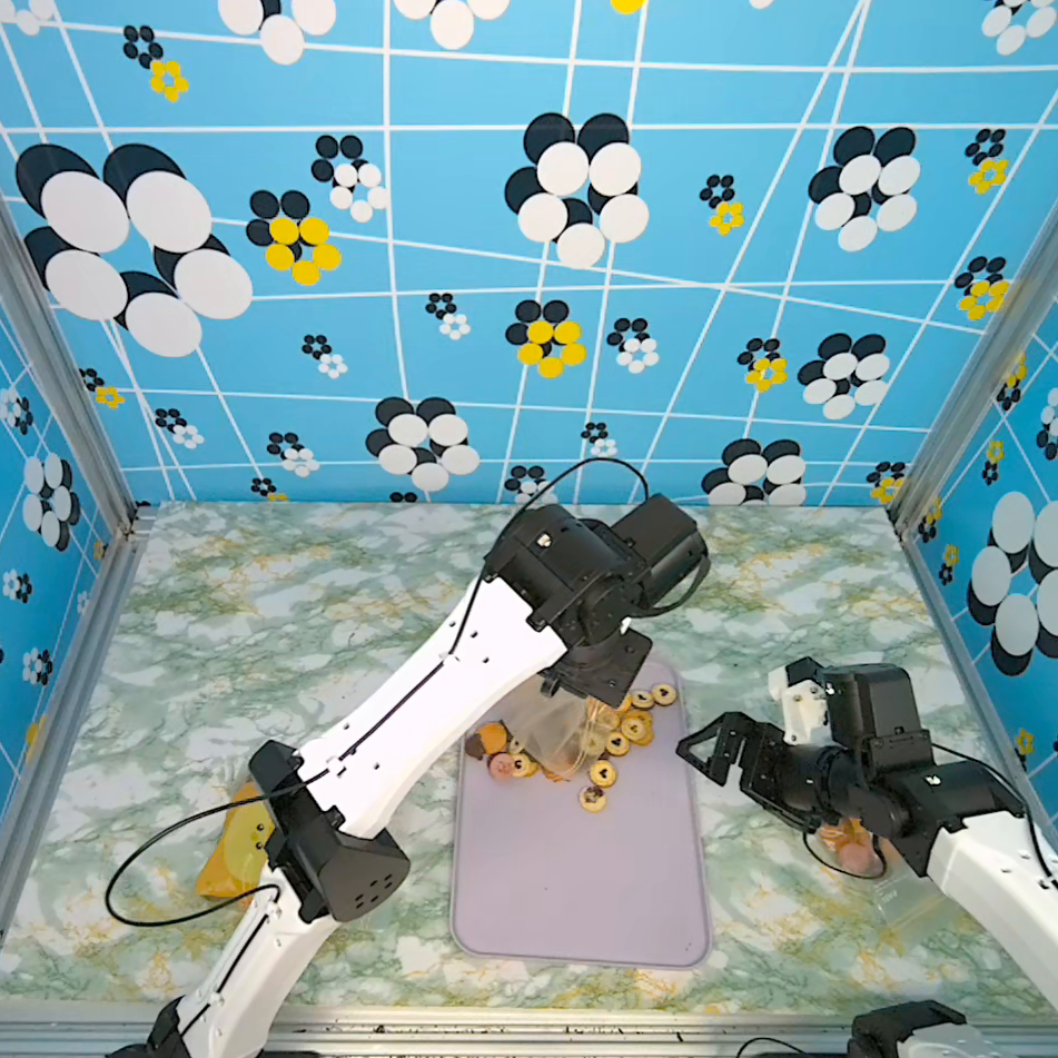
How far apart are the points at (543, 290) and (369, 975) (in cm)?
79.9
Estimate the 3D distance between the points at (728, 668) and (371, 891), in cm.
66.3
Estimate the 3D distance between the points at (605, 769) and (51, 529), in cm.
78.8
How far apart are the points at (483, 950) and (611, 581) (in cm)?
49.6
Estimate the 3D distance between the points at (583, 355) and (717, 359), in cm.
17.6
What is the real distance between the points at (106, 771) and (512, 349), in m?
0.722
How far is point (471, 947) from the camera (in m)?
0.829
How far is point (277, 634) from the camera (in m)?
1.098
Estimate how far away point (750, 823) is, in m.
0.923
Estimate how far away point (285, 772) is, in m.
0.515
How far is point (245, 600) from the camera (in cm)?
112.1
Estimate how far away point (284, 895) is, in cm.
57.4
